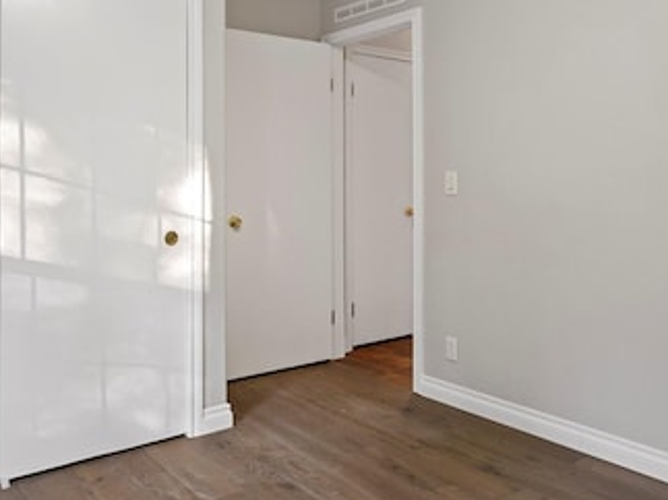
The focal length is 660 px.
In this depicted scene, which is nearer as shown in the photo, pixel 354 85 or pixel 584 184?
pixel 584 184

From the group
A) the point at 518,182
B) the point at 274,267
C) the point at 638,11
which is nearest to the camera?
the point at 638,11

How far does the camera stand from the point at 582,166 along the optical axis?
2.90 metres

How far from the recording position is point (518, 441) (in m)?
3.09

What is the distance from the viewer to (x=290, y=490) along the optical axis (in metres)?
2.58

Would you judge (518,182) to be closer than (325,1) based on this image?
Yes

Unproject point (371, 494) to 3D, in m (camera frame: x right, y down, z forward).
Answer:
(0.14, 0.91, 2.55)

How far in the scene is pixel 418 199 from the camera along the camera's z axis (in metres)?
3.61

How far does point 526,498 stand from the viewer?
2.54 meters

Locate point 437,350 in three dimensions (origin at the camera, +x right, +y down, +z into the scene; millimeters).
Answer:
(555, 531, 3604)

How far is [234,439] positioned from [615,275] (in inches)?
71.7

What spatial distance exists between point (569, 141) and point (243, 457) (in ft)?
6.51

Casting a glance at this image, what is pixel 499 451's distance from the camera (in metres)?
2.97

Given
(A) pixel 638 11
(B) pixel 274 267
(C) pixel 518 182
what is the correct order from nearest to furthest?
(A) pixel 638 11, (C) pixel 518 182, (B) pixel 274 267

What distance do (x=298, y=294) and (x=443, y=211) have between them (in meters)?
1.09

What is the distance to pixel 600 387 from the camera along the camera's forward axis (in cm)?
292

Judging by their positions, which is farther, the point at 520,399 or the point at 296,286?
the point at 296,286

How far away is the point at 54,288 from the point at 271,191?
156 cm

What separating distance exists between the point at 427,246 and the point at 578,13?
1388 millimetres

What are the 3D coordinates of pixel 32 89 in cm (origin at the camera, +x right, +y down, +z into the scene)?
(-117, -62, 250)

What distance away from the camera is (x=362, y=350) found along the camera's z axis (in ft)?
14.8

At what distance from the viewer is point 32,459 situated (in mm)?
2647

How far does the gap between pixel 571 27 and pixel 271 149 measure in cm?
178
